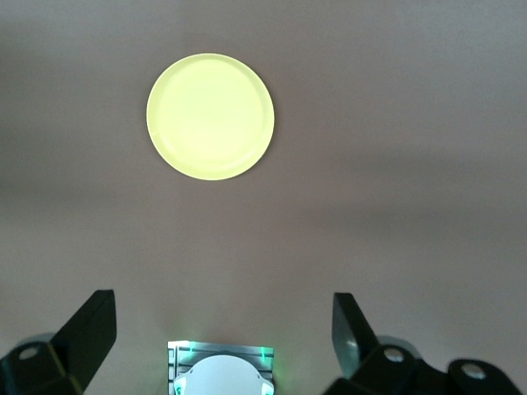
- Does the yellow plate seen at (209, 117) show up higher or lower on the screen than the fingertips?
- In the picture, the yellow plate seen at (209, 117) appears higher than the fingertips.
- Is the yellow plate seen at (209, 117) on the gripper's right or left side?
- To grasp the yellow plate seen at (209, 117), the jaws have to slide left.
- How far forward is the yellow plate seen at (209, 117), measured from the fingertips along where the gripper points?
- Depth-wise, along the approach, the yellow plate seen at (209, 117) lies in front of the fingers by 0.40 m.
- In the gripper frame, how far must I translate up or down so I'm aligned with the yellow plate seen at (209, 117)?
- Measured in the wrist cam image, the yellow plate seen at (209, 117)'s vertical distance from the end effector's aim line is 0.09 m up.
